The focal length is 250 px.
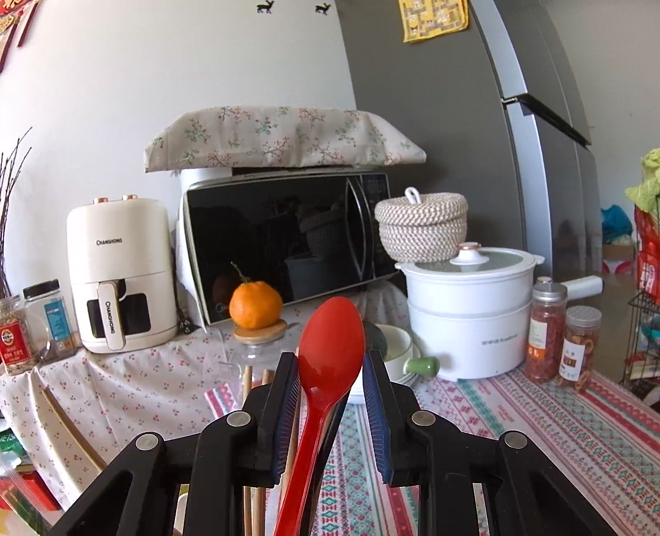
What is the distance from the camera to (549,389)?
13.82 inches

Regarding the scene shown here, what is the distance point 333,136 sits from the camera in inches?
23.31

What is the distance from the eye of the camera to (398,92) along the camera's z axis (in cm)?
80.4

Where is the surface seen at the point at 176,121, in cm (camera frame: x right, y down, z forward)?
(-26.3, -26.5, 41.7)

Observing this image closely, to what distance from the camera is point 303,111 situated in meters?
0.549

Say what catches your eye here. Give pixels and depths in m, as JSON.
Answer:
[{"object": "red spoon", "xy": [330, 351], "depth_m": 0.117}, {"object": "woven basket", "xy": [420, 227], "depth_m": 0.477}, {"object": "white pot", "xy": [470, 313], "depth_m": 0.399}]

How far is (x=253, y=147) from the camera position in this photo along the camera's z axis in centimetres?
50.3

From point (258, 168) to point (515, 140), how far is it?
57.2 centimetres

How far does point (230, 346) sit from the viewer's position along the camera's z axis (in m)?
0.575

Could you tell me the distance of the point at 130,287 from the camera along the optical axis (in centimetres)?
47.8

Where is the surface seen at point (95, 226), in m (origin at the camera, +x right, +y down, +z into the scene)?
(-0.440, -0.094, 0.435)

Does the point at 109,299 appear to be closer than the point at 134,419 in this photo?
Yes

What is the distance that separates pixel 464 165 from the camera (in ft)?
2.280

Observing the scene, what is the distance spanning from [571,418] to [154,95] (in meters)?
1.179

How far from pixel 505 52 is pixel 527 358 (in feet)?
2.197

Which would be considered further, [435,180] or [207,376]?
[435,180]

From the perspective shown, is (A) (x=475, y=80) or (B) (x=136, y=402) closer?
(B) (x=136, y=402)

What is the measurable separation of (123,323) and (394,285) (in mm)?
653
